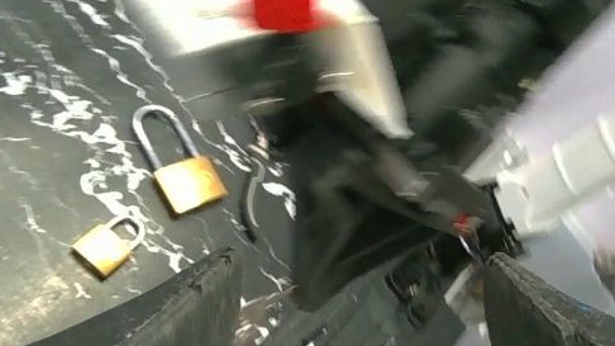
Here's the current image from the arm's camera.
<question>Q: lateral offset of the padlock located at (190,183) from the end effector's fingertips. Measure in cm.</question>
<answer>16.9 cm left</answer>
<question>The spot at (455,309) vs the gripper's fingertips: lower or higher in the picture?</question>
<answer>lower</answer>
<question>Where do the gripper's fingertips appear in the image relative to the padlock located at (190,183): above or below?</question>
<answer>below</answer>
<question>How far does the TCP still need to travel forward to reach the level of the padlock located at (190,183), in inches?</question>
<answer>10.3 in</answer>
